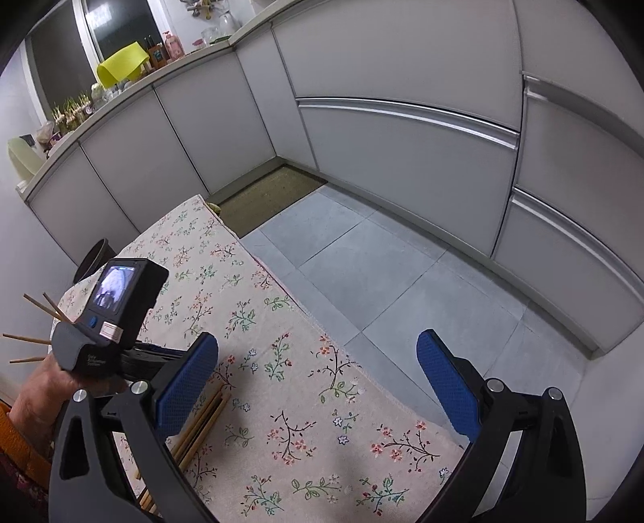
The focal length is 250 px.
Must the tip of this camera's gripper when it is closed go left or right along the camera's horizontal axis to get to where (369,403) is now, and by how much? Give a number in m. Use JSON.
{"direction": "right", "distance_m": 0.046}

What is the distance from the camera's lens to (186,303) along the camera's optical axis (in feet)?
1.136

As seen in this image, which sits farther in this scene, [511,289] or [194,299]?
[511,289]

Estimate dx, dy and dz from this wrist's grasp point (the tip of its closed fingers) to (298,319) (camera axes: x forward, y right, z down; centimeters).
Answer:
(15.0, -2.4, 2.3)

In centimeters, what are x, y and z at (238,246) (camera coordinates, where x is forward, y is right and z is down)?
(40.0, -13.3, -3.6)

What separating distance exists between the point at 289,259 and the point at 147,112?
2.912 ft

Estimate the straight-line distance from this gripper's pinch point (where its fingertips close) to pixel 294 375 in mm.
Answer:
131

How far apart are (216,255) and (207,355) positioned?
0.335 meters

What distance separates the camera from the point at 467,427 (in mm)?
58

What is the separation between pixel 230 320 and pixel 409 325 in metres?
0.430

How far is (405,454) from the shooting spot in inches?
6.16

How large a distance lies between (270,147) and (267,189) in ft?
0.776

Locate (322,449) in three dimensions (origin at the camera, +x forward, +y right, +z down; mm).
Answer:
(179, 4, 164)

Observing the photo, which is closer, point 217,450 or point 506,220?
point 217,450

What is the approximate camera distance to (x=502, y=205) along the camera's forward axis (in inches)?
15.26

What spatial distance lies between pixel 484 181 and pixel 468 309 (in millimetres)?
316

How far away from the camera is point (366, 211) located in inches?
33.79

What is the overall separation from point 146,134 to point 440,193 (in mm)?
1118

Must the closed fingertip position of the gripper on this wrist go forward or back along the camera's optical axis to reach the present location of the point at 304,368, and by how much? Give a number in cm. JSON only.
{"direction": "forward", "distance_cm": 10.9}

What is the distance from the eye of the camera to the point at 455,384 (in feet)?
0.234

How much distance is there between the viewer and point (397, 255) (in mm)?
705

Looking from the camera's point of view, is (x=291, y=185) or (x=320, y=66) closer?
(x=320, y=66)

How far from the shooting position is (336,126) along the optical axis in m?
0.674

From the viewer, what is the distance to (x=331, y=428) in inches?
7.51

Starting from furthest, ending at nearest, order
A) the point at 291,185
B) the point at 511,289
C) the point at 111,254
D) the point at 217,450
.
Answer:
the point at 291,185
the point at 111,254
the point at 511,289
the point at 217,450

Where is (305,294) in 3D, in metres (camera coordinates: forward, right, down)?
(0.703, -0.035, 0.076)

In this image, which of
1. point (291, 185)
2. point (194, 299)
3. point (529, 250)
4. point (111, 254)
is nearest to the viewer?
point (194, 299)
